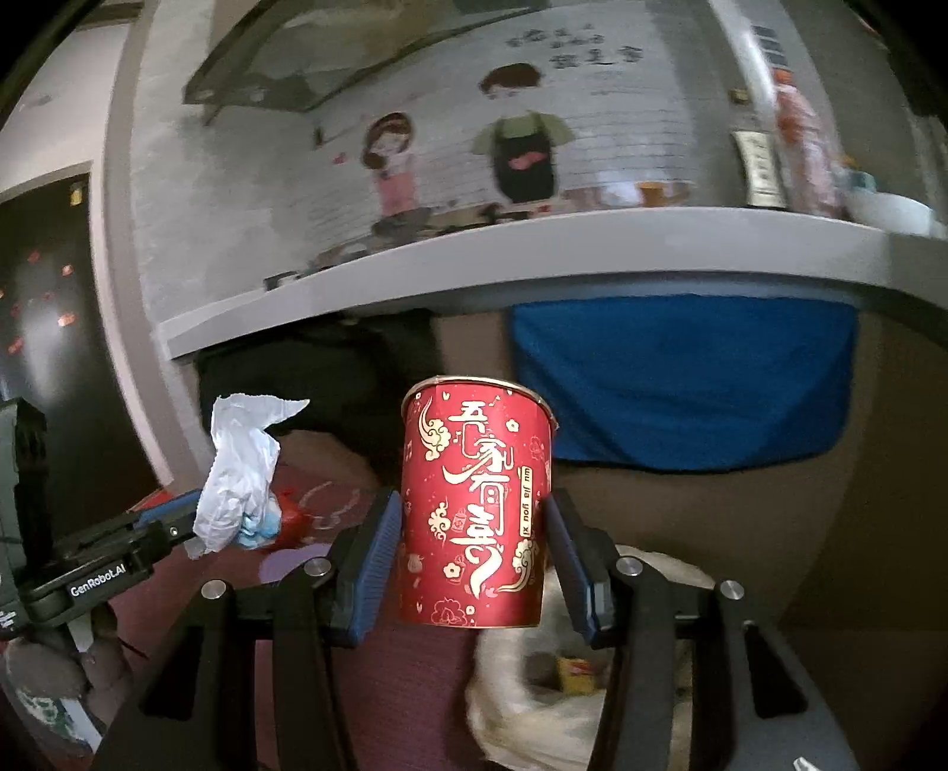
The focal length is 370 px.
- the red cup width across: 0.044 metres.
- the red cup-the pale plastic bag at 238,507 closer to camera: The red cup.
